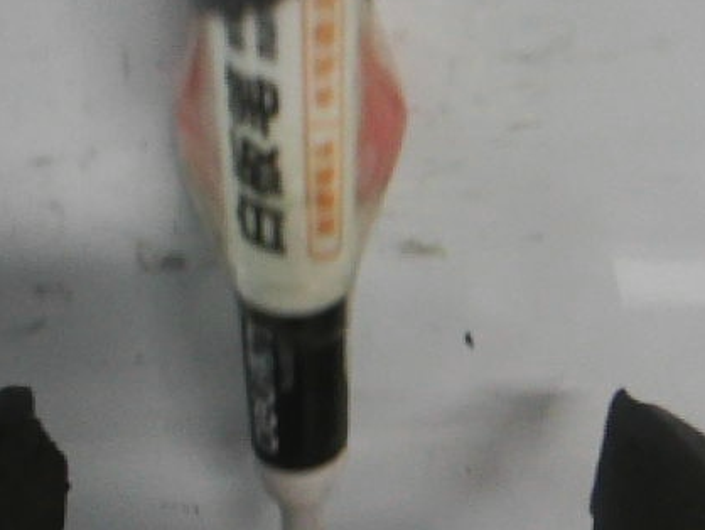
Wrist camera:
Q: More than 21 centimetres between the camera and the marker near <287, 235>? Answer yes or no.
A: no
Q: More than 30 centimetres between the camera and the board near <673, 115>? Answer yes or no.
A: no
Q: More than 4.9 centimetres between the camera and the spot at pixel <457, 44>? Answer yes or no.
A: yes
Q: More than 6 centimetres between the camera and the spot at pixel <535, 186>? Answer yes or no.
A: yes
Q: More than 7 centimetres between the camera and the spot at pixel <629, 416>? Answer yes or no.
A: yes
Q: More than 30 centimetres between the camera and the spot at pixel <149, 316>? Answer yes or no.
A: no
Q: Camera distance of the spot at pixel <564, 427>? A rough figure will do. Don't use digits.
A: sixteen centimetres
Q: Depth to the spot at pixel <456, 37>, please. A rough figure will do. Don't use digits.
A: eleven centimetres
